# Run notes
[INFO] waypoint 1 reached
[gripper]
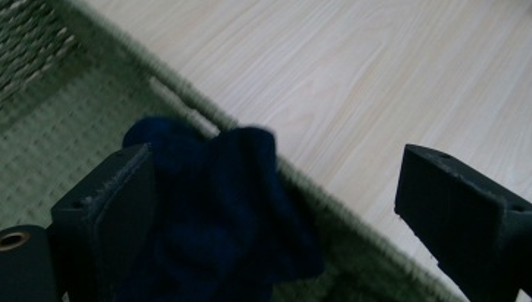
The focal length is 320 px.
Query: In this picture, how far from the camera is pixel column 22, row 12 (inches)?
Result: 9.8 inches
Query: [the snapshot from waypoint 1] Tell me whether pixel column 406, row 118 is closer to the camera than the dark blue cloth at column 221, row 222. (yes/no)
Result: no
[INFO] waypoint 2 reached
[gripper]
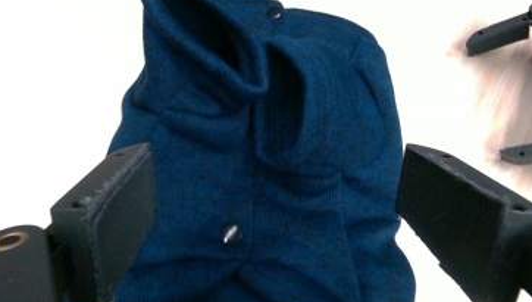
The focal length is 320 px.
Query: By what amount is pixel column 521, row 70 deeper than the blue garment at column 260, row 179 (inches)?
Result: 3.6 inches
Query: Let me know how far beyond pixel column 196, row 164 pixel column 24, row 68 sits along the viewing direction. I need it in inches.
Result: 1.4 inches
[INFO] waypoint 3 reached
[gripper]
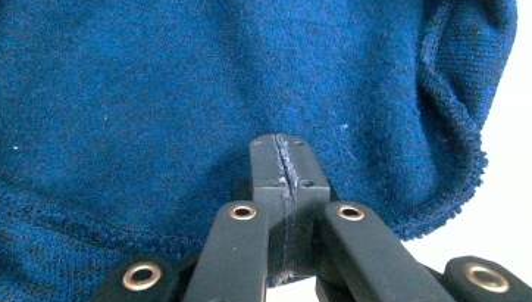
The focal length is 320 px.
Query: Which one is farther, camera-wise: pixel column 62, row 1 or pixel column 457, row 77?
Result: pixel column 457, row 77
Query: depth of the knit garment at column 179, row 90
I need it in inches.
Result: 4.7 inches
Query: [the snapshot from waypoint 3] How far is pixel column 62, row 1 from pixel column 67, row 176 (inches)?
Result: 2.4 inches
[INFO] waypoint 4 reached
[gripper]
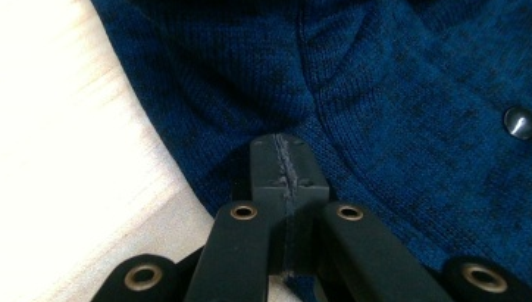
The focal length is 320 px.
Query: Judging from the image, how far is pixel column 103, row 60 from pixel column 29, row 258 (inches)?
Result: 2.9 inches
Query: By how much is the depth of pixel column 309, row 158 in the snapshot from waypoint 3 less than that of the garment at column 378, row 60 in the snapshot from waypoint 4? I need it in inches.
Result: 1.9 inches
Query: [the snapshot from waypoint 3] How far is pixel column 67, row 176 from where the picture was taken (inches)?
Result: 4.0 inches
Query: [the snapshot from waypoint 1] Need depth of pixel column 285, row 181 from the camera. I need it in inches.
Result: 5.9 inches
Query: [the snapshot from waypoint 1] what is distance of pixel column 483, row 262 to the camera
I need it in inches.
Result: 2.8 inches
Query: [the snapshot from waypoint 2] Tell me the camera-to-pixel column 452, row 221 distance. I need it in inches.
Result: 3.2 inches
